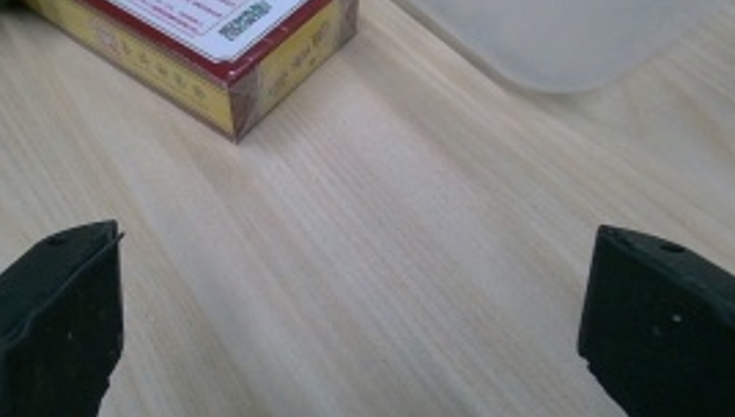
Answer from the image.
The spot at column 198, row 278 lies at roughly 14.1 centimetres from the camera.
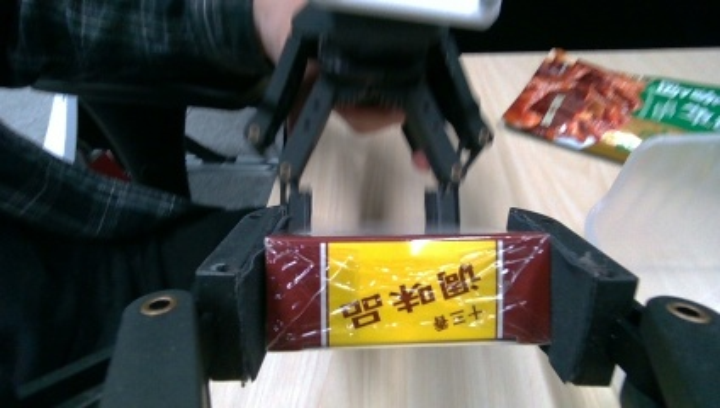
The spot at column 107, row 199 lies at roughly 34.2 centimetres from the camera.
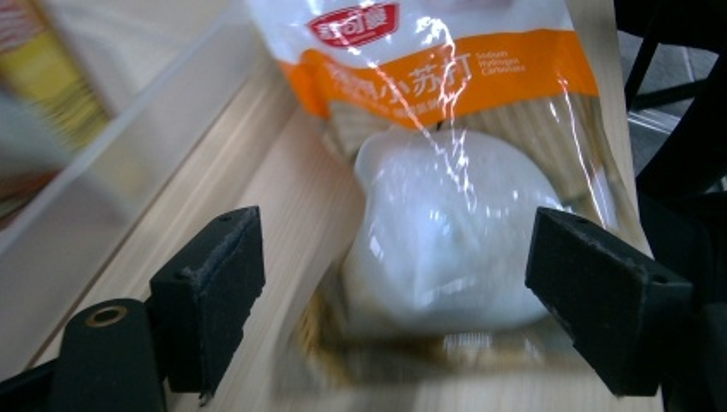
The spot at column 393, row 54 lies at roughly 17.1 centimetres from the camera.
